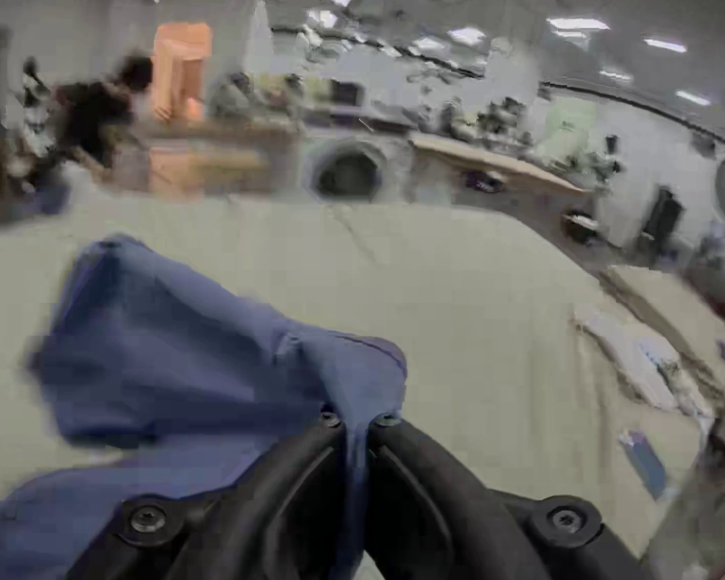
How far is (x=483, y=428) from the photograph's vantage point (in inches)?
14.00

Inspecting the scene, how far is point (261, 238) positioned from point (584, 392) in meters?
0.742

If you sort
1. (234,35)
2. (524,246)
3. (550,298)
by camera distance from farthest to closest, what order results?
1. (234,35)
2. (524,246)
3. (550,298)

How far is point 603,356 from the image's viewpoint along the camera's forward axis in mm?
508

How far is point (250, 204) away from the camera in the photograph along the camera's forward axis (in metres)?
0.778

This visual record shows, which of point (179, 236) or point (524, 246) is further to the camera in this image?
point (524, 246)

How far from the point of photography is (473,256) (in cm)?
76.8

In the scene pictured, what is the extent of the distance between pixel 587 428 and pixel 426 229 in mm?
671

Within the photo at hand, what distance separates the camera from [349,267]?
0.606m

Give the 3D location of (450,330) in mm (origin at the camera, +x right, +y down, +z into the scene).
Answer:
(156, 73, 504)

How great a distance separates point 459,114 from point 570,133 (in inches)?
113.74

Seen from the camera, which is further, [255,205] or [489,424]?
[255,205]

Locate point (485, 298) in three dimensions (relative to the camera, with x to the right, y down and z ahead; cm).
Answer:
(27.0, 2.1, 60.9)

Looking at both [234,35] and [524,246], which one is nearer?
[524,246]

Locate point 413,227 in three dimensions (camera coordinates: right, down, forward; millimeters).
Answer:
(153, -184, 844)

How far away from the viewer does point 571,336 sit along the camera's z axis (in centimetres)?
55.1

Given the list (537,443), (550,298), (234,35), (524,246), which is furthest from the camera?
(234,35)

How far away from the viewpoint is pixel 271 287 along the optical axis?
49.9 cm

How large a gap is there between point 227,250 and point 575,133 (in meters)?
5.384

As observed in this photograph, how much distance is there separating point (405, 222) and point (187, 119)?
49.76 inches

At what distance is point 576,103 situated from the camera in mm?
3425

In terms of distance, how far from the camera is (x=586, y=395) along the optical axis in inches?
16.53

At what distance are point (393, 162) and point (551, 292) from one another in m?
1.063
